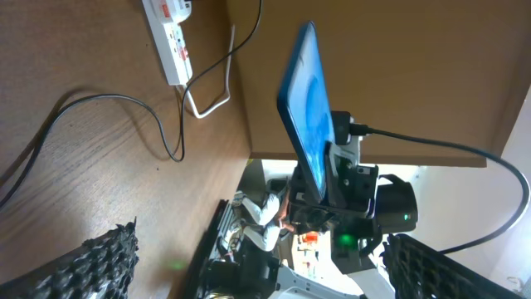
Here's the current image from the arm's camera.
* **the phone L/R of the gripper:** Right.
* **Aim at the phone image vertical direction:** Up.
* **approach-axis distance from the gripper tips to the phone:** 11 cm.
